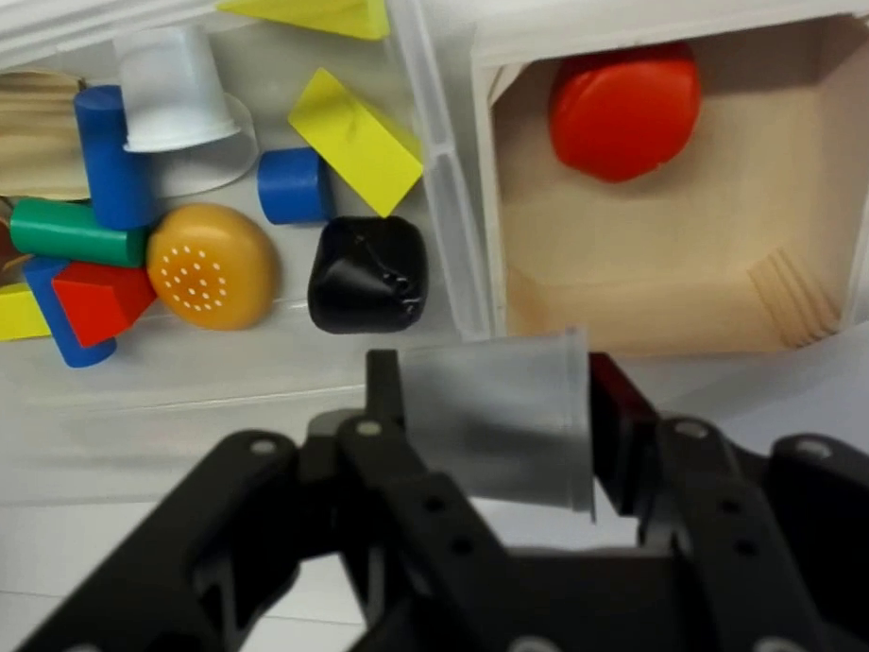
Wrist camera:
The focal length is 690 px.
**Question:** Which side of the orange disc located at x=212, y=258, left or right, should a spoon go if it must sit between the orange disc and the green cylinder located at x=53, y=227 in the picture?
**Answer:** left

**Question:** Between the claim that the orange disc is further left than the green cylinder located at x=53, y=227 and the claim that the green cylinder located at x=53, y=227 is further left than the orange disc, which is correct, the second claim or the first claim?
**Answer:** the second claim

